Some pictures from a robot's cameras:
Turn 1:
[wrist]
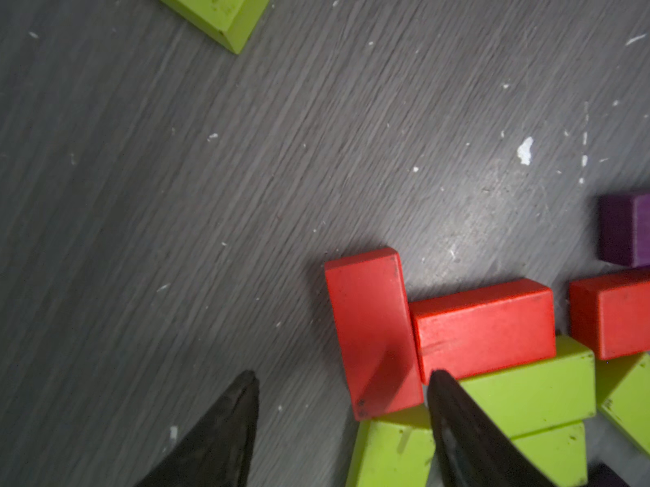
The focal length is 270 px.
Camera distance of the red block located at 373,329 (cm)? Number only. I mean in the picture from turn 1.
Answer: 10.4
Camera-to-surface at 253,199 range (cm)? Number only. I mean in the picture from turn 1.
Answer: 11.1
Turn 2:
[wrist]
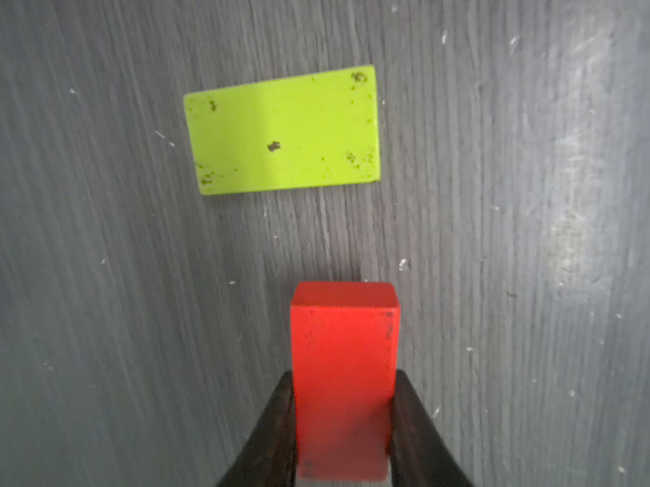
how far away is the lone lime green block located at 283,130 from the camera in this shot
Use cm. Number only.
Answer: 7.9
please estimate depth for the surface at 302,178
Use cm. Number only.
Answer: 8.1
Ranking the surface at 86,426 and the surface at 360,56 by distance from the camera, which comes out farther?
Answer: surface at 86,426
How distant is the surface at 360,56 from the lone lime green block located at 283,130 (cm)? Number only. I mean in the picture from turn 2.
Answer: 3.3
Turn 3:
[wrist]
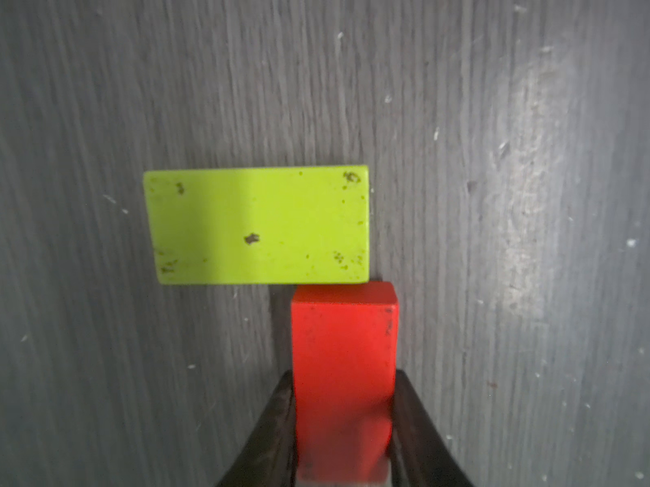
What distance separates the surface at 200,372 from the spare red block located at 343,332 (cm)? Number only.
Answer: 5.8
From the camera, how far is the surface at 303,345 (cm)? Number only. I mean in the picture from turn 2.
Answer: 7.8
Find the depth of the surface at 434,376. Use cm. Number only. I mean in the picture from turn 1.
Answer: 9.2
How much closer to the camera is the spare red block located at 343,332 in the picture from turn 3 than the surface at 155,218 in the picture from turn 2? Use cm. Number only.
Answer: 4.0
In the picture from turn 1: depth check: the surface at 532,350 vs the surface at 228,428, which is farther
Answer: surface at 532,350
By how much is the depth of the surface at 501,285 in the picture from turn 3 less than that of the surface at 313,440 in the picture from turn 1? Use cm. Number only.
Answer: 4.3
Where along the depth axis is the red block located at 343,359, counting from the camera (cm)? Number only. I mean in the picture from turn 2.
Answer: 7.7
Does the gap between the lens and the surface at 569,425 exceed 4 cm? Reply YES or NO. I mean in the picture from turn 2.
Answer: YES
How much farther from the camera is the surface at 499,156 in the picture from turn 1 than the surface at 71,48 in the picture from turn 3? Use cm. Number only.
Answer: 2.8
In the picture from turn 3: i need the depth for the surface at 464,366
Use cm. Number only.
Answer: 9.0
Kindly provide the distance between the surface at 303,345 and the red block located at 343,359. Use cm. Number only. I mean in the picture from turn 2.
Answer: 1.2
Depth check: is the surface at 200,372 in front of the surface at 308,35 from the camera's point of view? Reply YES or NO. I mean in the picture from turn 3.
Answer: NO
